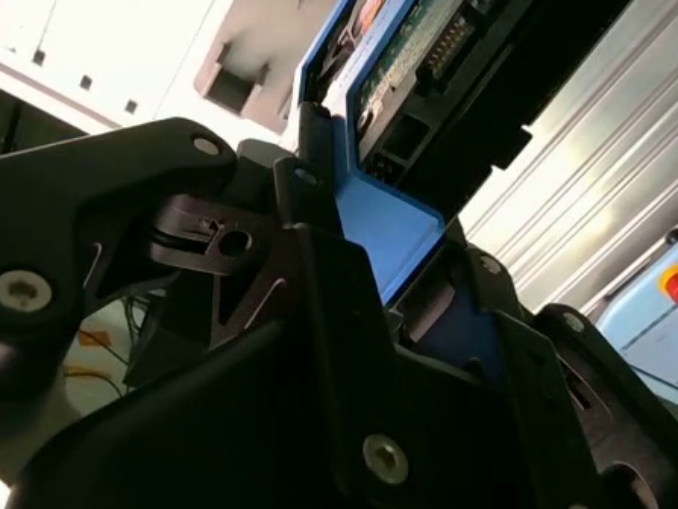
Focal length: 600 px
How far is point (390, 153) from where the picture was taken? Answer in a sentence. From where the picture was taken, point (390, 153) is about 133 mm away.
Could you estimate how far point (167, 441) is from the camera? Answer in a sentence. In camera coordinates, point (167, 441) has a depth of 65 mm.
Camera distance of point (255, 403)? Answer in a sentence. The camera is separated from point (255, 403) by 74 mm.
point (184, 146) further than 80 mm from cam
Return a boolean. true
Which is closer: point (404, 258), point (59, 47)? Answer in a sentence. Comparing point (404, 258) and point (59, 47), the smaller distance from the camera belongs to point (404, 258).
